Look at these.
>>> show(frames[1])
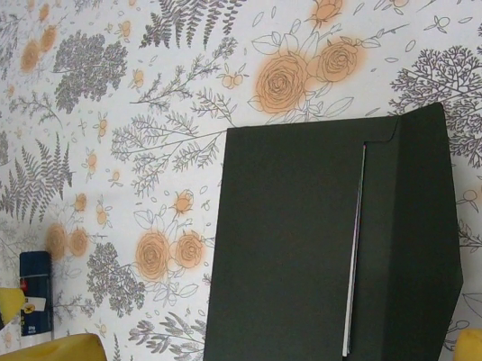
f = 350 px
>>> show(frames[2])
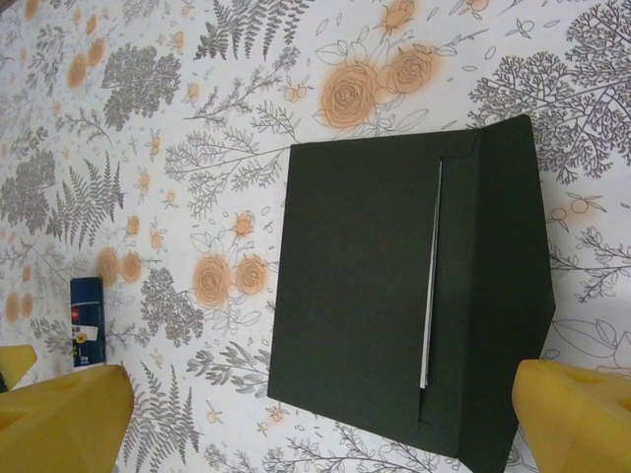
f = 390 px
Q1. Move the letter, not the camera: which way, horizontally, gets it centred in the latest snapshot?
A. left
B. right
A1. A.

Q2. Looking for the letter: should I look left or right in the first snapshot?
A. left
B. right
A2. B.

